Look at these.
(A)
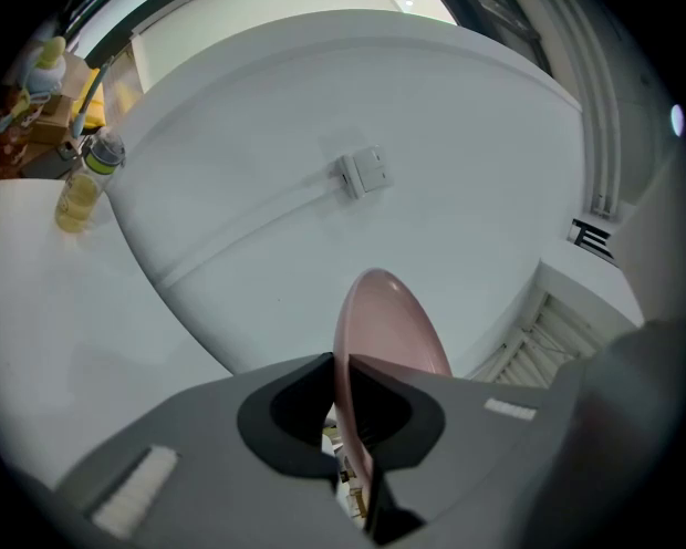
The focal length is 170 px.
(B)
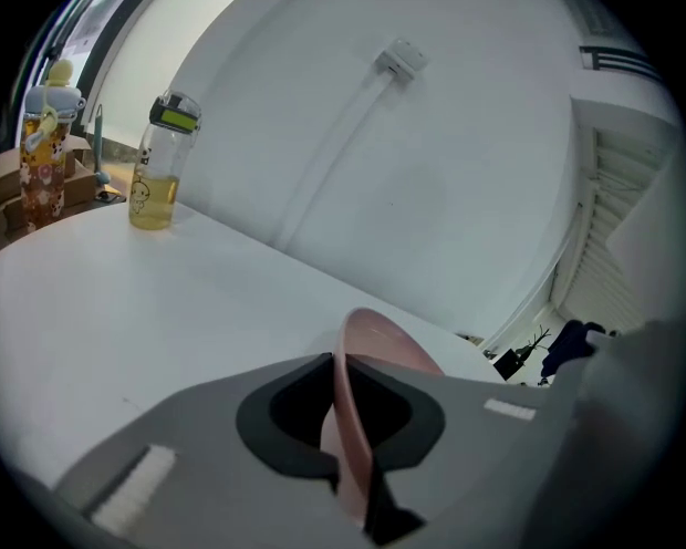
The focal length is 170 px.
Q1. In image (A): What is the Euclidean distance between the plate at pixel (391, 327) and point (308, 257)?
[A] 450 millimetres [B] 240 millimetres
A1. B

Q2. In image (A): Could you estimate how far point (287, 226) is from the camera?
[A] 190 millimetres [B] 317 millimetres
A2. B

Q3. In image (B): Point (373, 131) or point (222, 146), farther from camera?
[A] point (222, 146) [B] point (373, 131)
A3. B

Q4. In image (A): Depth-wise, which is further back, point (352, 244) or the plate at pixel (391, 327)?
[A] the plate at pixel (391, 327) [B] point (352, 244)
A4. B

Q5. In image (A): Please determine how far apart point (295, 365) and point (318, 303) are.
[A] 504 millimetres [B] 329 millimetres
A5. B

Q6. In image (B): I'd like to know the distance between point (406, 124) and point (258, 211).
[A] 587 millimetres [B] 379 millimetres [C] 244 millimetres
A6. B

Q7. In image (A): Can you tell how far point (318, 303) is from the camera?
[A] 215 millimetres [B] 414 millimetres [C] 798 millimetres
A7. B

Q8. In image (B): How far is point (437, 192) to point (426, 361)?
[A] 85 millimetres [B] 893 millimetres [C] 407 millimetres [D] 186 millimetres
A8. C

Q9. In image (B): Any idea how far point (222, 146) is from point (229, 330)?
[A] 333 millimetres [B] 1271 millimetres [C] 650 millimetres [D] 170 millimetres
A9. A

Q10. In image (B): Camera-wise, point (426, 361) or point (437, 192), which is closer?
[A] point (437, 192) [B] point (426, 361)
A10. B

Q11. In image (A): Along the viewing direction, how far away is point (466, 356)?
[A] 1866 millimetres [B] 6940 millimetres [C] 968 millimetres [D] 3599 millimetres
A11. C

